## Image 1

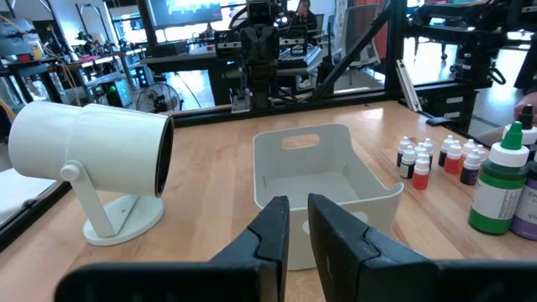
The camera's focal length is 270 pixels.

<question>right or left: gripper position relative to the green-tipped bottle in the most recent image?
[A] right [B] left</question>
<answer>B</answer>
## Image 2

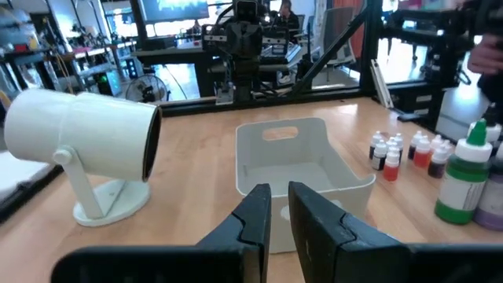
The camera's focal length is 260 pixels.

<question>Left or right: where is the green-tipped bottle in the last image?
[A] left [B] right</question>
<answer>B</answer>
